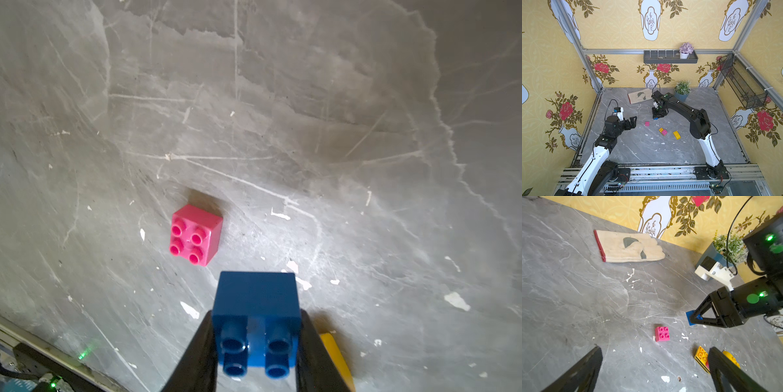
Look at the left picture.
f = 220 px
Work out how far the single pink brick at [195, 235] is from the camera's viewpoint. 6.1 inches.
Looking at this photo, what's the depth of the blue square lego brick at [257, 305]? It's about 3.0 inches away.
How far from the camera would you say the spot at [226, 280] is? That's 3.4 inches.
